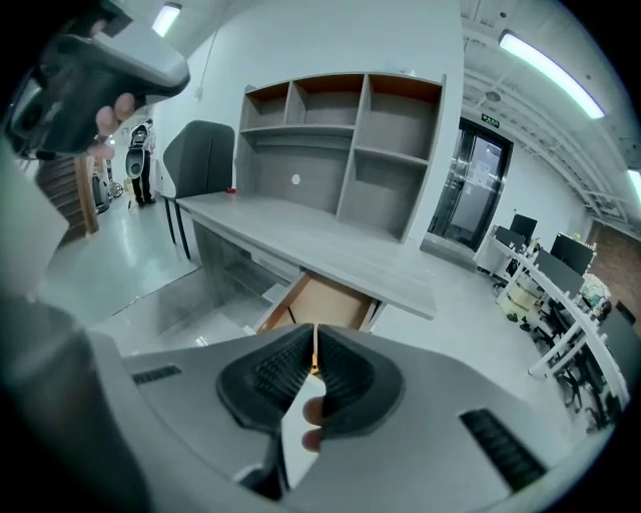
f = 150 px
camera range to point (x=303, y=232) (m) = 0.418
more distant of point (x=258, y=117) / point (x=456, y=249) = point (x=456, y=249)
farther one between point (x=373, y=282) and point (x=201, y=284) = point (x=201, y=284)
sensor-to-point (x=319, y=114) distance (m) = 0.537
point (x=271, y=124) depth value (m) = 0.641
